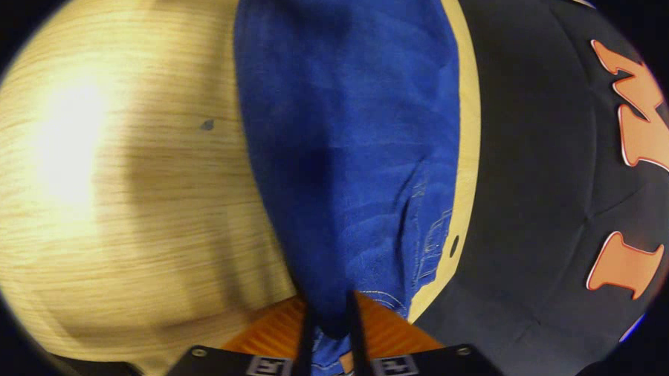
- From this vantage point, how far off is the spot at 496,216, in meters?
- About 0.303 meters.
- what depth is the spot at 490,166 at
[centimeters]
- Maybe 31.3 centimeters.
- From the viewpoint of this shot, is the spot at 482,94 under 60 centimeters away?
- Yes
